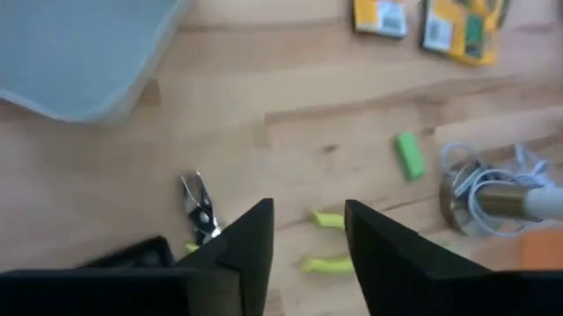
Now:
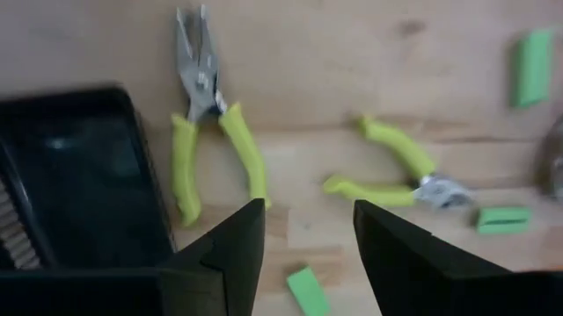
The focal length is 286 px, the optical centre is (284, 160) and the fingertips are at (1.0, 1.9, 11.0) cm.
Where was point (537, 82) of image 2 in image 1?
[416, 162]
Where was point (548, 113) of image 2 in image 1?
[432, 179]
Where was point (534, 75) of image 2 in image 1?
[412, 159]
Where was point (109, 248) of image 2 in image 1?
out of view
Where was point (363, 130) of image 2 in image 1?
[317, 219]
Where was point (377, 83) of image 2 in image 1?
[317, 187]
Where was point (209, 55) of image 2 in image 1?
[205, 197]
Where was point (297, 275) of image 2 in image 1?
out of view
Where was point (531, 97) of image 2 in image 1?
[417, 172]
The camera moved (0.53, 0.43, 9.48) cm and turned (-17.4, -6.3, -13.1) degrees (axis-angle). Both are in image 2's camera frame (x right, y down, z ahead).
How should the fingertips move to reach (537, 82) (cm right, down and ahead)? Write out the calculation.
Match in image 1: (416, 162)
Lens distortion: small
Corrected for the turn = (416, 162) rotated by (17.4, 6.3, 13.1) degrees = (467, 108)
Parallax in x = 467 - 537 = -70 px
Pixels from centre = 467 - 284 = 183 px
Depth = (focal length · move right - pixels from centre · move ahead) / parallax = (286 · 0.53 - 183 · 9.48) / (-70) = (151.58 - 1734.84) / (-70) = -1583.26 / (-70) = 22.6 cm
Right of the camera ≈ 20.3 cm
Down from the camera ≈ -6.2 cm
From the fingertips = (right, down, depth) - fingertips = (20.3, -6.2, 22.6) - (1.0, 1.9, 11.0) = (19.3, -8.1, 11.6) cm
Would closing now pinch that exact spot? no
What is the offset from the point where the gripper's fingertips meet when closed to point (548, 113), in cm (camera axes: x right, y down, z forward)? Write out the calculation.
Match in image 1: (432, 179)
Lens distortion: small
Corrected for the turn = (432, 179) rotated by (17.4, 6.3, 13.1) degrees = (477, 130)
Parallax in x = 477 - 548 = -71 px
Pixels from centre = 477 - 284 = 193 px
Depth = (focal length · move right - pixels from centre · move ahead) / parallax = (286 · 0.53 - 193 · 9.48) / (-71) = (151.58 - 1829.64) / (-71) = -1678.06 / (-71) = 23.6 cm
Right of the camera ≈ 22.1 cm
Down from the camera ≈ -4.0 cm
From the fingertips = (right, down, depth) - fingertips = (22.1, -4.0, 23.6) - (1.0, 1.9, 11.0) = (21.1, -5.9, 12.6) cm
Would closing now pinch that exact spot? no
